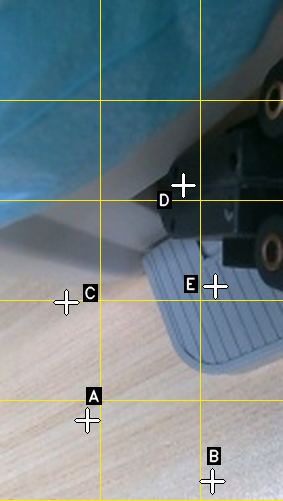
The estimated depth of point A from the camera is 134 millimeters.
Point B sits 109 millimeters from the camera.
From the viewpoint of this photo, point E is 108 millimeters away.
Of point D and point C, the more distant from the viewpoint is point C.
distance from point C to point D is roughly 76 millimeters
